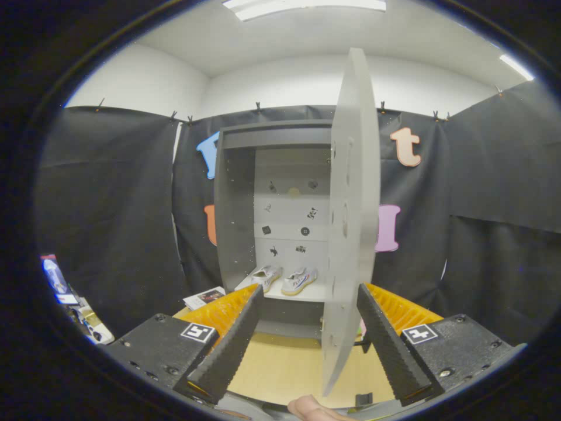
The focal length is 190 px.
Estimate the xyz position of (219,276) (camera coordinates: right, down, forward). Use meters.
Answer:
(-0.428, 0.503, 1.184)

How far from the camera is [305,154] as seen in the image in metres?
0.801

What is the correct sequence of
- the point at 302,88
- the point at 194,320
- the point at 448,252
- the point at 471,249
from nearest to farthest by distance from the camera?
1. the point at 194,320
2. the point at 471,249
3. the point at 448,252
4. the point at 302,88

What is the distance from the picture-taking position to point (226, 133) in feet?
1.859

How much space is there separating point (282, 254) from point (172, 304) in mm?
1042

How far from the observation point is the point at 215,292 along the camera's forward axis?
94.8 centimetres

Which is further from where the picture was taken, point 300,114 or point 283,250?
point 300,114

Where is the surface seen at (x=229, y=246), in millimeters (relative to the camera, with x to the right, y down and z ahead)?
(-180, 141, 647)

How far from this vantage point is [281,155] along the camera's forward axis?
0.827 metres

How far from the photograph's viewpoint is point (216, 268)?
3.882 ft

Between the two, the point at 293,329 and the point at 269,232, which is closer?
the point at 293,329

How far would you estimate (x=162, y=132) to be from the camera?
1042 mm

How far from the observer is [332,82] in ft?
3.450

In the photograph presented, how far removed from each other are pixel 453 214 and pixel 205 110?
197.5cm

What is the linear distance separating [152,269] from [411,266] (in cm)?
165.4

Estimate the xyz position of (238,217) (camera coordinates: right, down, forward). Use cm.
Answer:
(-16.1, 3.0, 71.4)

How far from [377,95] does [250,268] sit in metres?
1.400

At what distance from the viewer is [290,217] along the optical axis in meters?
0.829

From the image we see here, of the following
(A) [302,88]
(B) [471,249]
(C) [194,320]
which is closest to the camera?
(C) [194,320]

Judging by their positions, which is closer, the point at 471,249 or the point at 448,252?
the point at 471,249

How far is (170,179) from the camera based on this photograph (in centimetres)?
117.4

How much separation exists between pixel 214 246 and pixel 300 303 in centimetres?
67.4

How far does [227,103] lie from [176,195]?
2.905 feet
